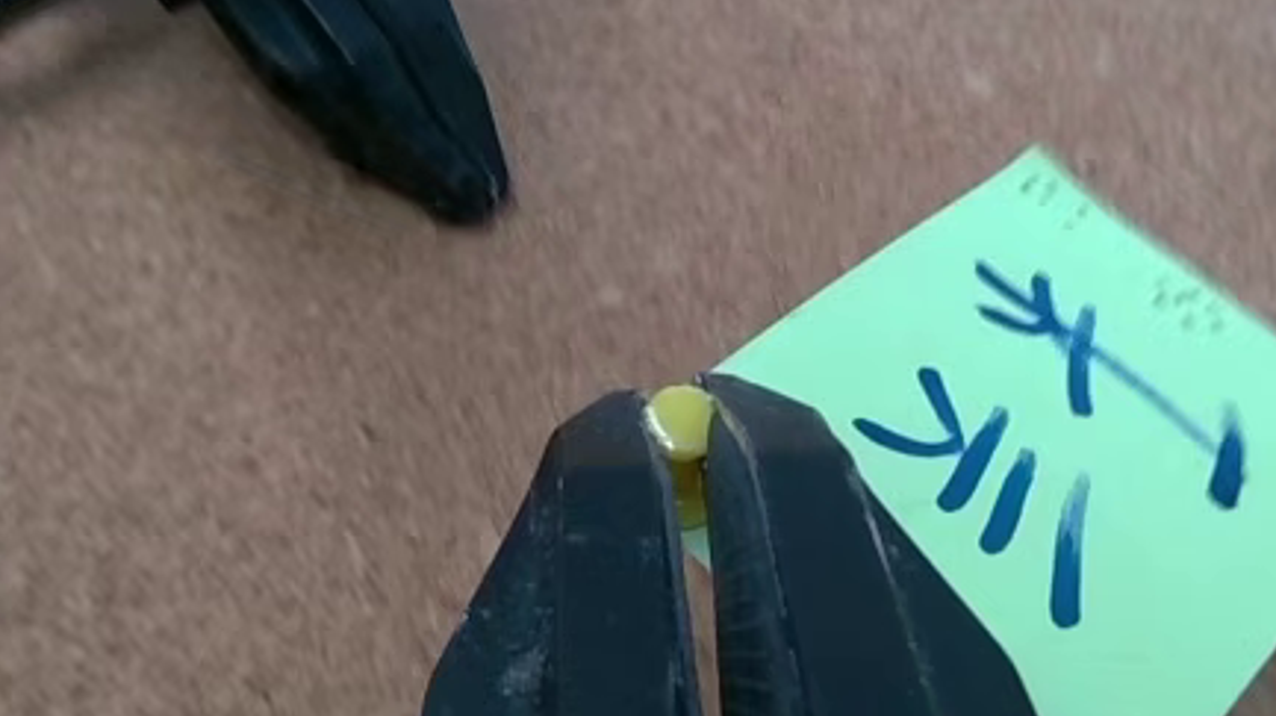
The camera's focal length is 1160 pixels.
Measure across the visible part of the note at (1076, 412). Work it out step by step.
Physical span ≈ 7.6 cm
Opposite edges: (929, 220), (1266, 659)
Apparent span = sqrt((1266 - 929)^2 + (659 - 220)^2) = 553 px
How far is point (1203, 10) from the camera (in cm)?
22.9
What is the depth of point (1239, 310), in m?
0.17
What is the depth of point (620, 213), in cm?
18.8
